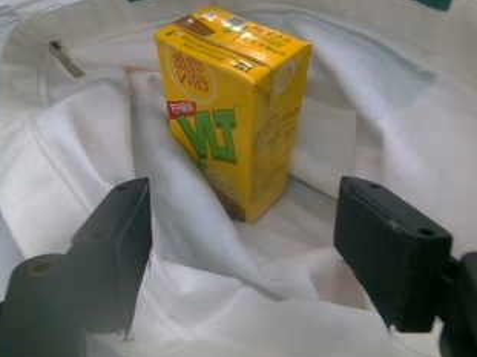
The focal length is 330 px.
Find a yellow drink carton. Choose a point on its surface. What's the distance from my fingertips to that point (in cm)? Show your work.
Where the fingertips would meet: pixel (240, 199), depth ≈ 11.2 cm
Yellow drink carton: pixel (233, 63), depth ≈ 14.4 cm
Forward = object depth - fingertip depth = 14.4 - 11.2 = 3.2 cm
Right of the fingertips ≈ 0.0 cm
Down from the fingertips ≈ -5.7 cm
Distance = sqrt(forward^2 + right^2 + down^2) = sqrt(3.2^2 + 0.0^2 + (-5.7)^2) = 6.5 cm
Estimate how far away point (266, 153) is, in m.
0.174
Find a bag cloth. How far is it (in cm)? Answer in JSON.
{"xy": [218, 291], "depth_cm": 13.7}
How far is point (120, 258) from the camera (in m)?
0.070
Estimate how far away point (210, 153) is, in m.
0.194
